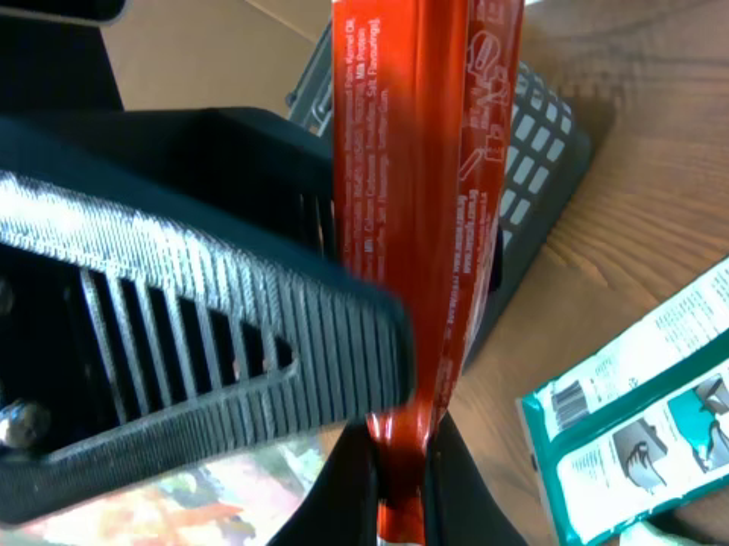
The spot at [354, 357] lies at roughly 62 millimetres from the camera.
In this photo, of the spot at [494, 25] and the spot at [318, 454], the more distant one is the spot at [318, 454].
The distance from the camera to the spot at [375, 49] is 68 millimetres.
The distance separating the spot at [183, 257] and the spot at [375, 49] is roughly 38 millimetres.
